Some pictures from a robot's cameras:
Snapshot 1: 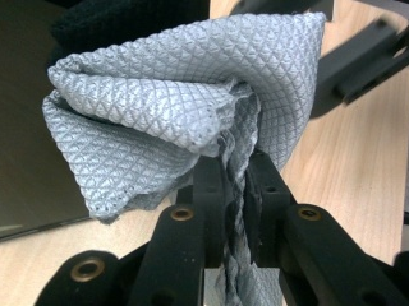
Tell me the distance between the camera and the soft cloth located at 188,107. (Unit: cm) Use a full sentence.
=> Relative to the camera, the soft cloth located at 188,107 sits at a depth of 7.4 cm.
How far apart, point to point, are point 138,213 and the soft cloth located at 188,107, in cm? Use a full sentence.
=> Going straight from point 138,213 to the soft cloth located at 188,107 covers 11.2 cm.
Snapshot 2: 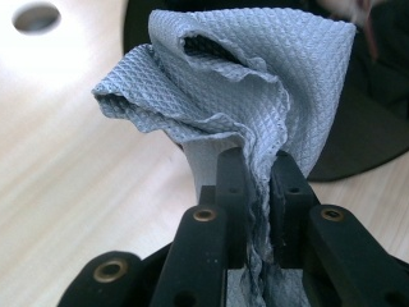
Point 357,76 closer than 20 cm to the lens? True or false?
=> True.
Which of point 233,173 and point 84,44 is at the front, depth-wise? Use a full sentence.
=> Between point 233,173 and point 84,44, the one that comes first in depth is point 233,173.
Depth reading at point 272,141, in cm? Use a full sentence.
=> The camera sees point 272,141 at a depth of 9.3 cm.
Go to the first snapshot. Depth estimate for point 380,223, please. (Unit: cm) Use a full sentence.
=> The picture puts point 380,223 at a depth of 17.4 cm.
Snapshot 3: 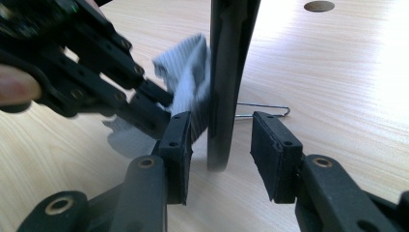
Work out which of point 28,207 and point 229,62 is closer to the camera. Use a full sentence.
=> Of point 229,62 and point 28,207, the one nearer the lens is point 229,62.
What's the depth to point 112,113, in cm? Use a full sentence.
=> The estimated depth of point 112,113 from the camera is 13.0 cm.
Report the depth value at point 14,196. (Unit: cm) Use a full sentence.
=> From the viewpoint of this photo, point 14,196 is 21.4 cm away.
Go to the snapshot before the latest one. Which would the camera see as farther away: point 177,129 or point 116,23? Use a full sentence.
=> Between point 177,129 and point 116,23, the more distant from the lens is point 116,23.
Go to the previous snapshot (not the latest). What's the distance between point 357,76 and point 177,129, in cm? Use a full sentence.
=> Point 177,129 lies at a distance from point 357,76 of about 11.8 cm.
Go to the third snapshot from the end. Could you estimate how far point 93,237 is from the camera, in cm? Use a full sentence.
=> The depth at point 93,237 is 16.0 cm.
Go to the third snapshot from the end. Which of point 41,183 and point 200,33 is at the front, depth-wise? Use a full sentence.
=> From the camera's viewpoint, the closer of point 41,183 and point 200,33 is point 200,33.
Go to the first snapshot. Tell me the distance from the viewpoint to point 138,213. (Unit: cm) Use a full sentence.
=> The distance from the camera to point 138,213 is 16.8 cm.
